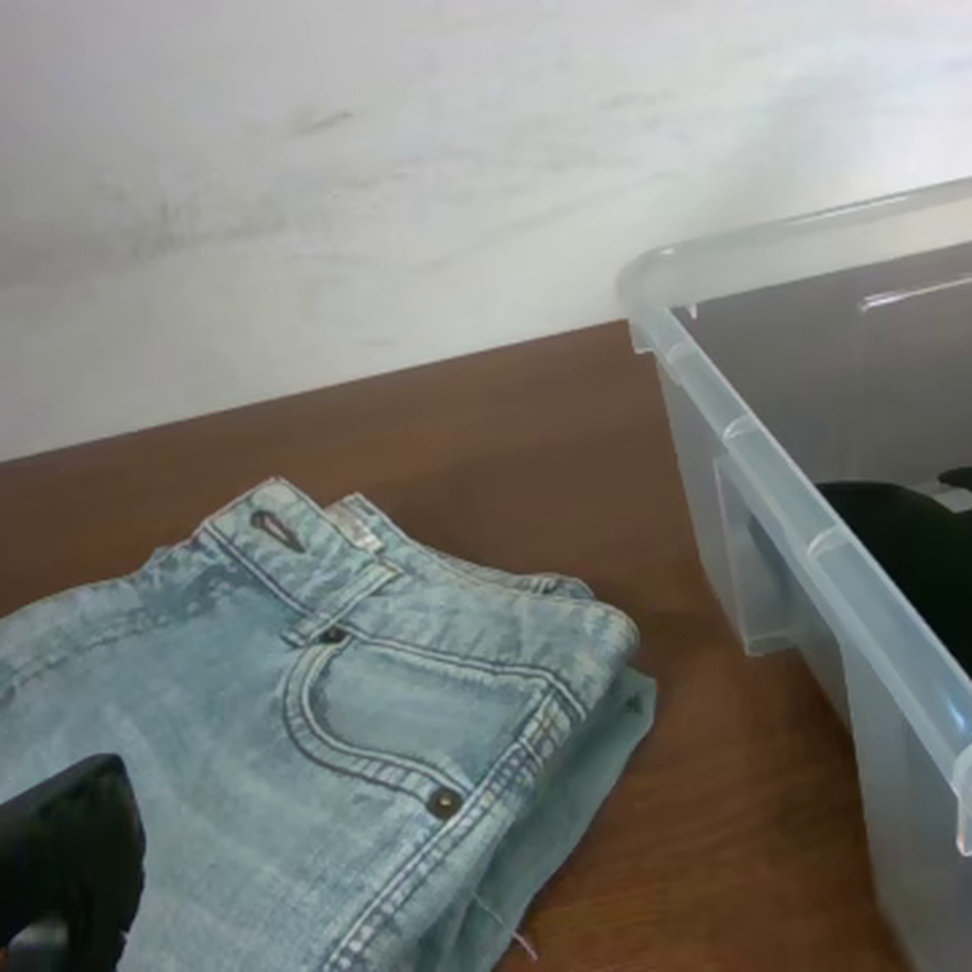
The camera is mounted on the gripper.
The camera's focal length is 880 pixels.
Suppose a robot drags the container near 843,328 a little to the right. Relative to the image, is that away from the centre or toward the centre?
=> away from the centre
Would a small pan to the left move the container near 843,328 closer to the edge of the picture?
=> yes
